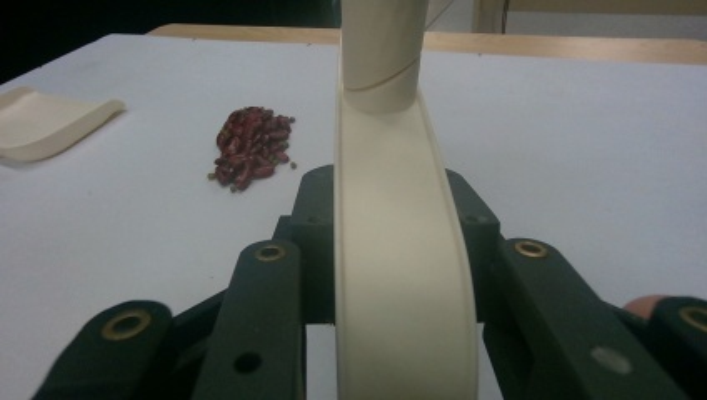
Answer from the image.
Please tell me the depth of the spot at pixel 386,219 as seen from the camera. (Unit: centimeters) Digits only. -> 7.3
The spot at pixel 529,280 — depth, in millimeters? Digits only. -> 64
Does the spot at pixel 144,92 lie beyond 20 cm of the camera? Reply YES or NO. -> YES
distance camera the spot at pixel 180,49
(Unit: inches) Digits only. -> 19.7
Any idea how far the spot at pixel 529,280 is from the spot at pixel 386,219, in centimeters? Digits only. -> 2.8
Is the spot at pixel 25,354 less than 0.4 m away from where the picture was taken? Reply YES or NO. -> YES
